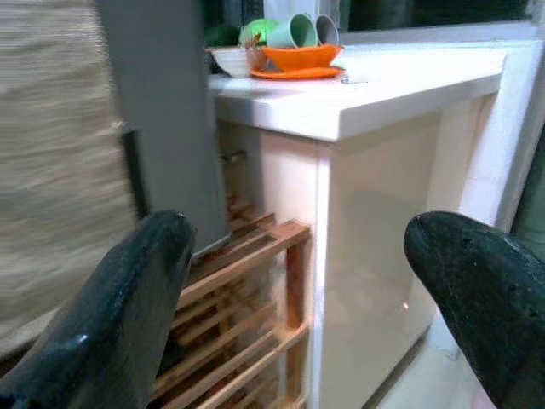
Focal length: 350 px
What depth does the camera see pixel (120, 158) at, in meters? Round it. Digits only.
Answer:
0.28
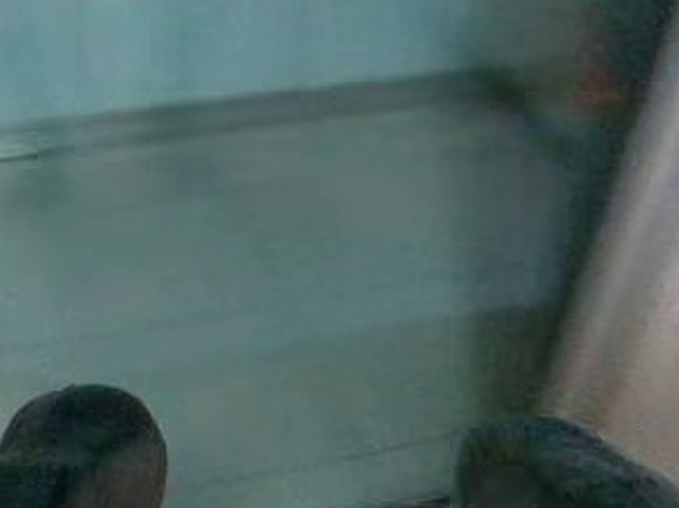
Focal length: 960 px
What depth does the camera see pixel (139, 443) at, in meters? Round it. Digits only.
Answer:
0.09
